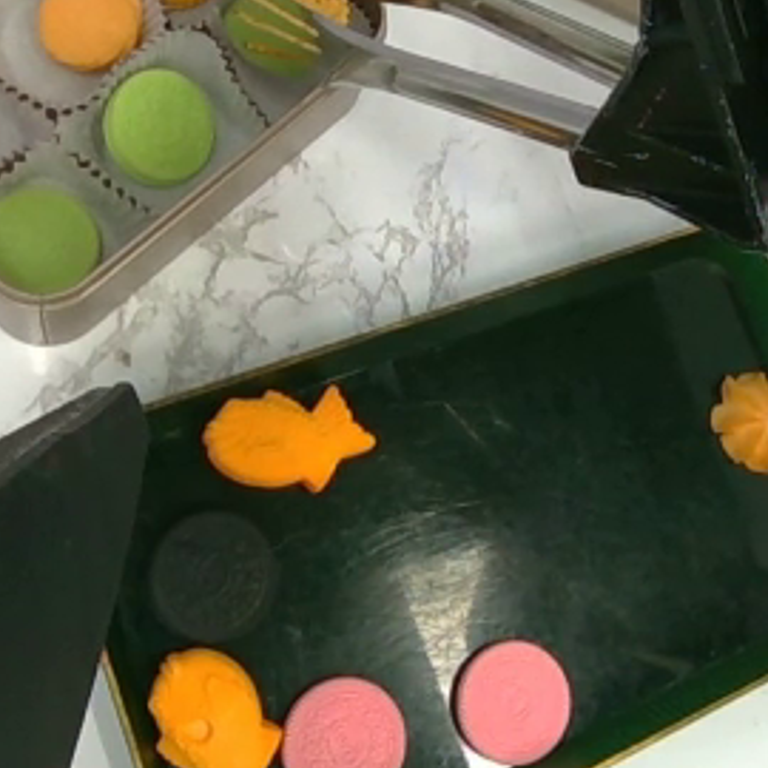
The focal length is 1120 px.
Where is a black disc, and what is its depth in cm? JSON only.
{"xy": [211, 561], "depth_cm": 39.5}
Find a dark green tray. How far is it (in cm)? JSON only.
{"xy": [547, 493], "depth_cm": 45.3}
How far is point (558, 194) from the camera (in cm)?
50.1
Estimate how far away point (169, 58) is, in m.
0.444
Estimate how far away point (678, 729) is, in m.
0.421
